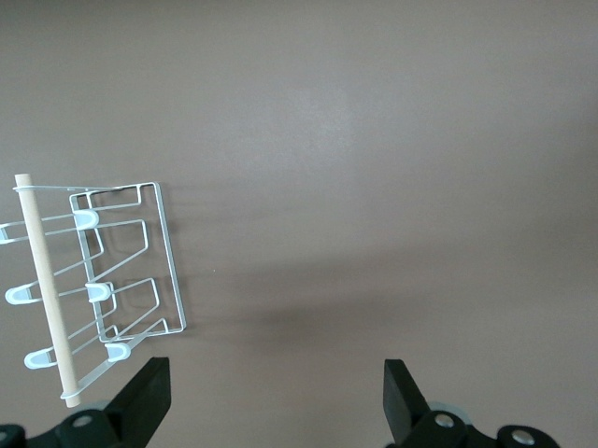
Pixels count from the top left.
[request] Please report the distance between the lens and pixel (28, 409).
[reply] 22.7 in
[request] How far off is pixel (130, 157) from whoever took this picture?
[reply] 20.5 in
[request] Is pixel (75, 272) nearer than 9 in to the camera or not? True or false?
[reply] False
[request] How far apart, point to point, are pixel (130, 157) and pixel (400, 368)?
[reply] 19.8 in
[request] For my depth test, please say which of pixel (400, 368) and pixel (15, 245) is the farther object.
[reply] Pixel (15, 245)
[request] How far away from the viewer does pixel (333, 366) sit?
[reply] 21.6 in
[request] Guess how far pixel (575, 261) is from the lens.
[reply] 20.3 in
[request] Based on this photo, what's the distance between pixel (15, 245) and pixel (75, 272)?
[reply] 3.9 in
